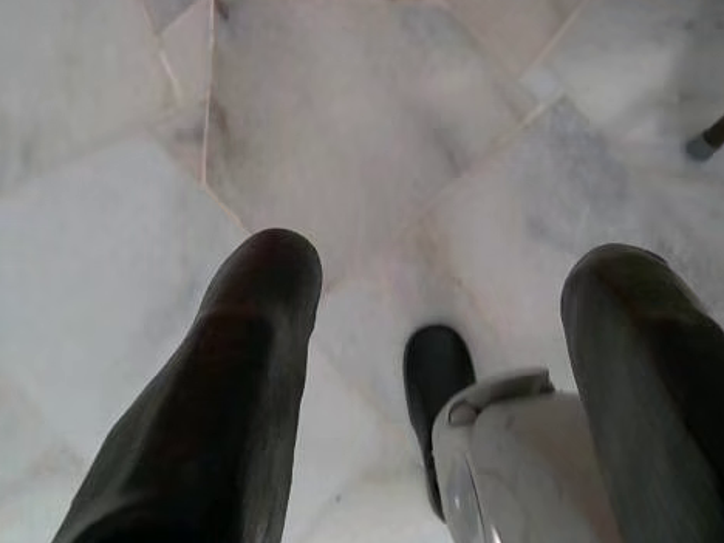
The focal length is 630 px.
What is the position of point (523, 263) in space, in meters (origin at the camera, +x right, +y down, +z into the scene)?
(0.167, -0.009, 0.650)

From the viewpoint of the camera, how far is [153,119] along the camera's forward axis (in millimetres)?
678

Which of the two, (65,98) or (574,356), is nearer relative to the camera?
(574,356)

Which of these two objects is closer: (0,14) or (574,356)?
(574,356)

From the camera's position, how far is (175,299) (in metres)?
0.675

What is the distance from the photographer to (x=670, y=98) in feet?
2.105

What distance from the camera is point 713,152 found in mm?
633

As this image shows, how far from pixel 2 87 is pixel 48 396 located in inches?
13.27

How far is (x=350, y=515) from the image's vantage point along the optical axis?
0.658 metres

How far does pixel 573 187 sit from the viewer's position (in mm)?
648

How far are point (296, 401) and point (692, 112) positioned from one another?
677 millimetres

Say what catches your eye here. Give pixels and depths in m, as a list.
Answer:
- pale marble floor [362,96]: 0.662 m

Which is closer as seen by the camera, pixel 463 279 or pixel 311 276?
pixel 311 276

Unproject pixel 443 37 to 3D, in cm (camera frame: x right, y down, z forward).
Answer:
(8.5, -24.9, 65.8)

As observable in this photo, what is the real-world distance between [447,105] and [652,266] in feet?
1.948

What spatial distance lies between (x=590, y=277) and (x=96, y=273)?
26.28 inches

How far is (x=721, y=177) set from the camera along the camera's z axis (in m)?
0.638

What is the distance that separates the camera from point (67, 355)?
2.249ft
